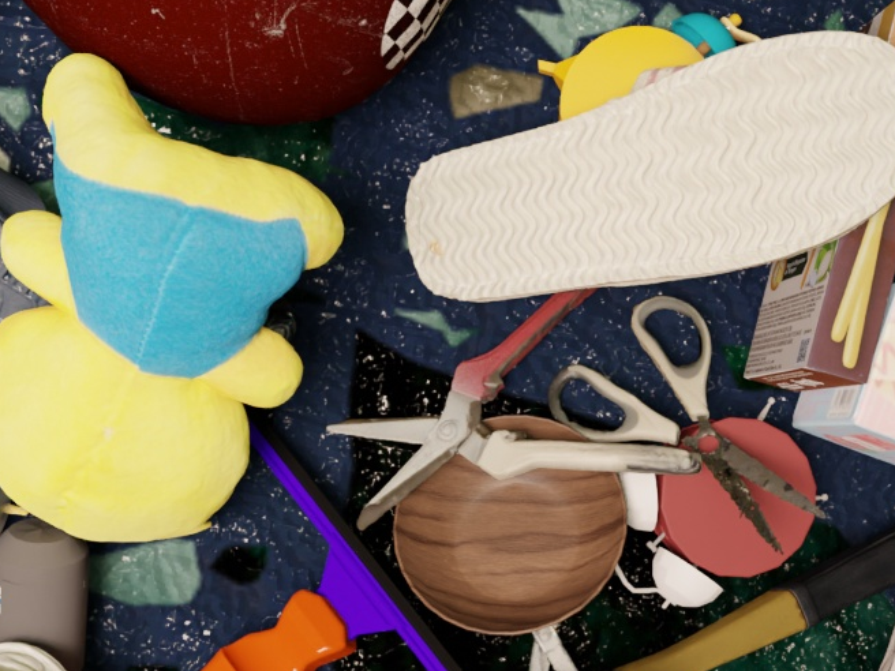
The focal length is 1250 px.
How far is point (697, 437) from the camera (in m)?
0.639
